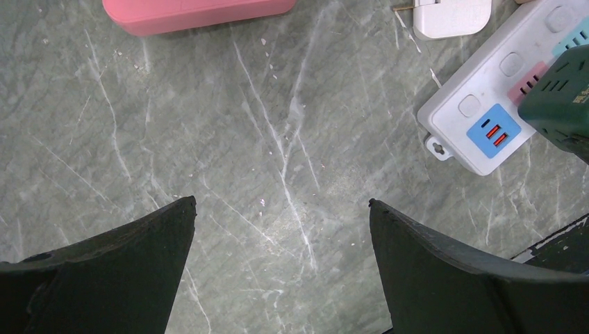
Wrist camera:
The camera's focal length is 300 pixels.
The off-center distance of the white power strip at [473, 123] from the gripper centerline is 6 inches to the right.
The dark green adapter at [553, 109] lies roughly 7 inches from the fingertips.
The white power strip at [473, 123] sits 10 inches from the camera.
